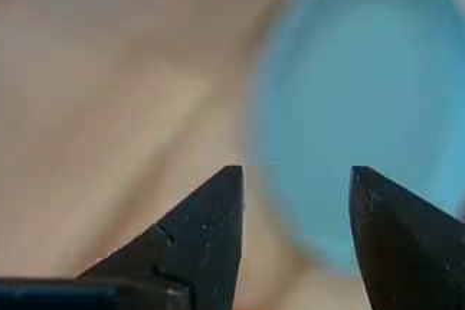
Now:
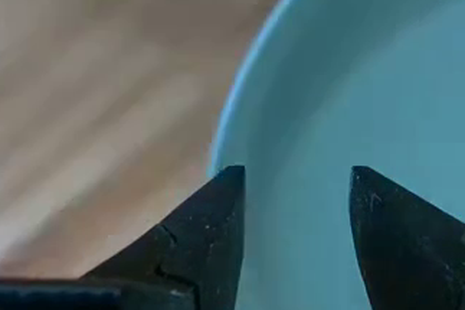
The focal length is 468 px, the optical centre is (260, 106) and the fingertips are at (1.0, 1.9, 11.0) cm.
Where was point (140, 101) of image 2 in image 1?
[165, 115]
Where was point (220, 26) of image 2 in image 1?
[226, 50]
